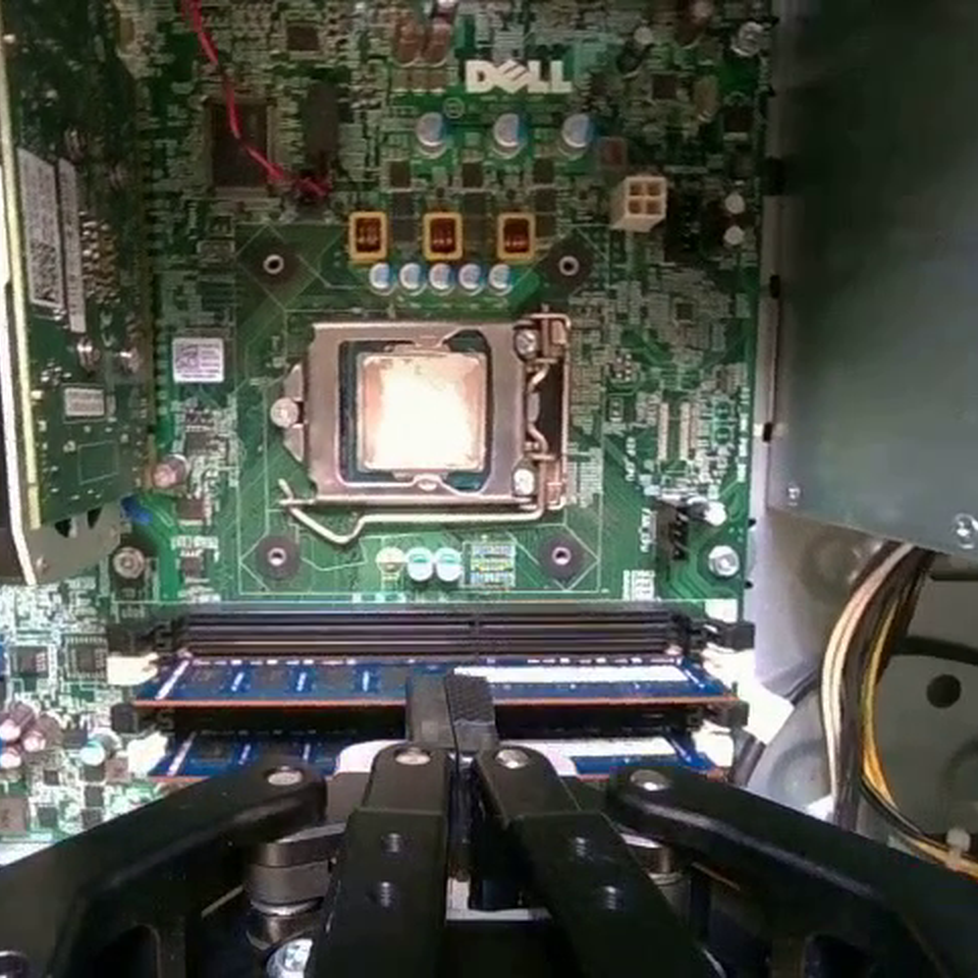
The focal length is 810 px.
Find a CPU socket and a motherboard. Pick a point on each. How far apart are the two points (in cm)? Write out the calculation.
CPU socket: pixel (402, 416), depth ≈ 20.5 cm
Motherboard: pixel (296, 306), depth ≈ 20.6 cm
Offset across the image ≈ 3.9 cm
Depth offset = 20.6 − 20.5 = 0.1 cm
Straight-line distance = √(offset across the image² + depth offset²) = √(3.9² + 0.1²) = 3.9 cm
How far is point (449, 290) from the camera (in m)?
0.20
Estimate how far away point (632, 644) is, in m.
0.21
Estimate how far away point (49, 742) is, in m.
0.22
